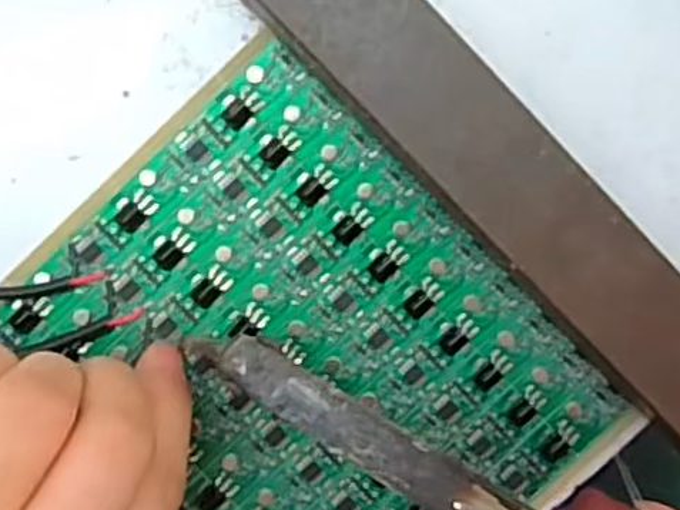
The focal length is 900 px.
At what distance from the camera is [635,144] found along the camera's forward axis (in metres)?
0.234

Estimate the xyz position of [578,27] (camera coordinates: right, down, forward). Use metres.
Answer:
(0.062, -0.059, 0.233)

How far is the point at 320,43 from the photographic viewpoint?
8.47 inches

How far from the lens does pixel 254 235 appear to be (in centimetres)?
23.5

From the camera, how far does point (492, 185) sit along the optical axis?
0.219 metres

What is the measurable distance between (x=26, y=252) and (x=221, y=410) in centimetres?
6.5

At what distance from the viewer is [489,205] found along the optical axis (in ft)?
0.718

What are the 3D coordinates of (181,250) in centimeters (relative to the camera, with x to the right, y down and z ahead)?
(-4.1, -0.1, 23.5)

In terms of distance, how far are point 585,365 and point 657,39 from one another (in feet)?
0.288

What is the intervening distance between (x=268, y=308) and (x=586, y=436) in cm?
9.2

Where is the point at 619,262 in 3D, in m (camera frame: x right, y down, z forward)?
(0.070, 0.002, 0.222)

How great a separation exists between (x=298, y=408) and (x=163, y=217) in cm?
6.6

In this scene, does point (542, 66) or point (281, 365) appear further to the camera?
point (542, 66)

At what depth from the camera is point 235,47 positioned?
0.232 meters

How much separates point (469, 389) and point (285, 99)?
9.0cm

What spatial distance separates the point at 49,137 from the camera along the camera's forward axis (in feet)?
0.766

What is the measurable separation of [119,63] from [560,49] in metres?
0.113

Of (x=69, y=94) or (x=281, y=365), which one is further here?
(x=69, y=94)

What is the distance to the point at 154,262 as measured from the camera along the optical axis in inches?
9.25

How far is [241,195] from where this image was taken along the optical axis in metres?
0.234
